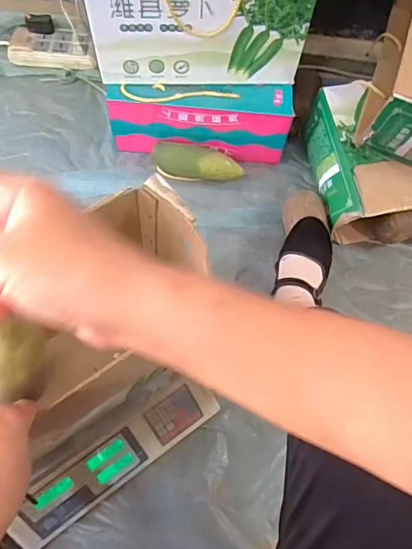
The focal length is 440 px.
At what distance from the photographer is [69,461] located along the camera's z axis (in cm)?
60.3

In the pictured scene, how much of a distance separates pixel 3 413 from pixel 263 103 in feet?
2.249

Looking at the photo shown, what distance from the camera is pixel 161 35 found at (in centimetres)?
71.9

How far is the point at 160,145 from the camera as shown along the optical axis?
2.808ft

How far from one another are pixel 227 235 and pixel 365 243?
0.898ft

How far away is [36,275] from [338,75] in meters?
1.054

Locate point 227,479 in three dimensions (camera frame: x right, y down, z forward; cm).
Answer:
(3.3, 31.5, 67.7)

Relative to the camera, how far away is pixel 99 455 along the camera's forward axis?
63.6 centimetres

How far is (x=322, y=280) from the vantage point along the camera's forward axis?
0.736m

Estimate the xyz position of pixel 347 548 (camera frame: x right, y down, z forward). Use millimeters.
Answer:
(100, 194, 312)

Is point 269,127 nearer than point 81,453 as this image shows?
No

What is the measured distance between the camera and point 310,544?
337 millimetres

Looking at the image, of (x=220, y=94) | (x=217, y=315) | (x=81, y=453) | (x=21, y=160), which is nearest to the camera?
(x=217, y=315)

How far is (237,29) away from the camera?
712 mm

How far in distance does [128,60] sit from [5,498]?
0.705 meters

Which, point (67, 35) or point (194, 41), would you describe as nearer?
point (194, 41)

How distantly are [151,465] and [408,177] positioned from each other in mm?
650

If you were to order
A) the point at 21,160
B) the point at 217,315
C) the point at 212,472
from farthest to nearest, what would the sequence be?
the point at 21,160 > the point at 212,472 > the point at 217,315

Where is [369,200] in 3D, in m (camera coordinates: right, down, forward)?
(0.281, -0.127, 0.758)

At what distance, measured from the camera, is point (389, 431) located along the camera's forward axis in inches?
7.55

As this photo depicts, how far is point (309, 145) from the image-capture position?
885 mm

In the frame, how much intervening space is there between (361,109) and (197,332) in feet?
2.447

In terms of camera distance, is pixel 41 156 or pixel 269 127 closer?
pixel 269 127
